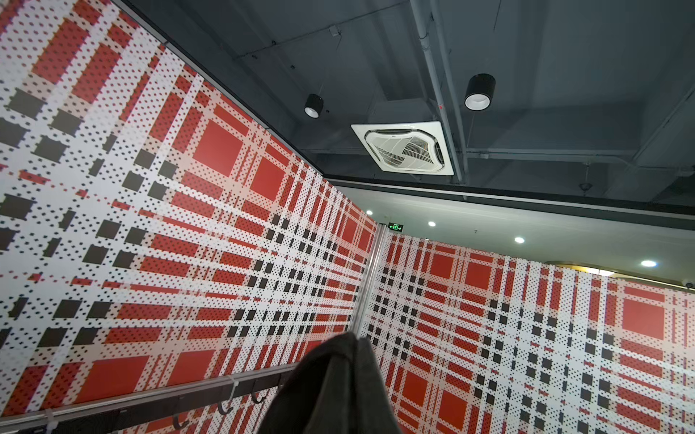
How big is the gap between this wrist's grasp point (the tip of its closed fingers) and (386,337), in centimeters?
86.0

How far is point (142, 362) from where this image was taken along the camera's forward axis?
0.39 meters

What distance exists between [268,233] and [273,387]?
0.40 metres

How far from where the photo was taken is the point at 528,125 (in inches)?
103.55

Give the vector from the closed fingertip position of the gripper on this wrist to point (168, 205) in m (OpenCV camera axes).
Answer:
(-0.289, -0.064, 0.292)

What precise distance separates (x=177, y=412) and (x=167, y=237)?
27.8 centimetres

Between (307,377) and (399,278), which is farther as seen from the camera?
(399,278)

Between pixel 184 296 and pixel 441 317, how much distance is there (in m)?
0.72

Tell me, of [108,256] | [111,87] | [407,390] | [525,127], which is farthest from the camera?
[525,127]

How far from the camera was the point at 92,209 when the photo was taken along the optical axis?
0.32 metres

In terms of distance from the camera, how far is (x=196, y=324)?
448 millimetres

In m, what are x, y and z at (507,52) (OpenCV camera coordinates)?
(1.358, -1.323, 2.135)

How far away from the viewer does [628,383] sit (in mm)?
569

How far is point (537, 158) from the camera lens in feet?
8.63

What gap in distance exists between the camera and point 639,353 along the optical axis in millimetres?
576

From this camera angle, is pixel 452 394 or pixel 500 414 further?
pixel 452 394

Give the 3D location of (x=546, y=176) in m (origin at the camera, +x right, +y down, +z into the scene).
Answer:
(2.101, -0.390, 2.650)

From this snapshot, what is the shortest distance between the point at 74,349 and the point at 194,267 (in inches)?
6.36

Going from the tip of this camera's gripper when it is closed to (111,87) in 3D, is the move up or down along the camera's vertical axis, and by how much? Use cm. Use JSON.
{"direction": "up", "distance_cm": 20.5}

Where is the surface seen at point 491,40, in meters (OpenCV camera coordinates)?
(1.184, -1.386, 2.074)

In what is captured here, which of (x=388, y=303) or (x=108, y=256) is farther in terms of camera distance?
(x=388, y=303)

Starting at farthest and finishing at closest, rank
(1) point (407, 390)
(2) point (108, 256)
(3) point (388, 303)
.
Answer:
(3) point (388, 303)
(1) point (407, 390)
(2) point (108, 256)

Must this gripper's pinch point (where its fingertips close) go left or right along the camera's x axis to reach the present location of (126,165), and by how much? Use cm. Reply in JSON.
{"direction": "left", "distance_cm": 31.1}

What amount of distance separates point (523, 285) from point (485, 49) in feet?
7.27

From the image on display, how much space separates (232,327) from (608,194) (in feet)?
10.87

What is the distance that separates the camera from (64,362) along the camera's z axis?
0.32 meters

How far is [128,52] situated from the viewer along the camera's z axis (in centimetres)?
32.4
